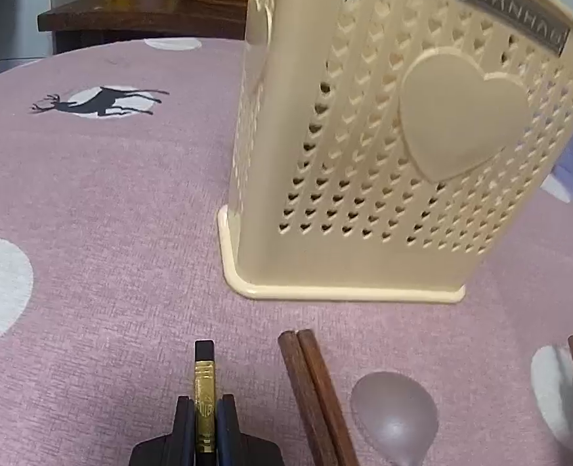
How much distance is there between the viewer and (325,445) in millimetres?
123

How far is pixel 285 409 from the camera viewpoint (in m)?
0.137

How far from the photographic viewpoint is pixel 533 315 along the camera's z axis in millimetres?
221

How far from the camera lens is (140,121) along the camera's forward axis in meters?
0.274

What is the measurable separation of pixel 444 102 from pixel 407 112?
1.4cm

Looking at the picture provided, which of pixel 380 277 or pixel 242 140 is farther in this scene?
pixel 380 277

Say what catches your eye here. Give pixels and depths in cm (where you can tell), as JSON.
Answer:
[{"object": "gold band", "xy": [203, 384]}, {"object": "cream perforated utensil holder", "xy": [396, 127], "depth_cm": 12.8}, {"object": "clear plastic spoon", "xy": [394, 410]}]

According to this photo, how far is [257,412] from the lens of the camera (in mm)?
133

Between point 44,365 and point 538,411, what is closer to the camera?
point 44,365

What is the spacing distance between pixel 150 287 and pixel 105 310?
23 millimetres

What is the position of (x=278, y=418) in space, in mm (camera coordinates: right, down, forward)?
(-1, 65, 133)

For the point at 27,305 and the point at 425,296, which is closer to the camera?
the point at 27,305

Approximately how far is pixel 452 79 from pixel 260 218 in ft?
0.277

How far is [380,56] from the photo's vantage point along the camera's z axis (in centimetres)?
10.8

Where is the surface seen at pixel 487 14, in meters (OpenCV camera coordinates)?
(0.064, -0.069, 0.100)

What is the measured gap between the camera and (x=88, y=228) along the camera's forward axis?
18.1 centimetres

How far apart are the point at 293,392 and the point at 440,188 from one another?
97 millimetres

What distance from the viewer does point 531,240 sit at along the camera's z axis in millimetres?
294
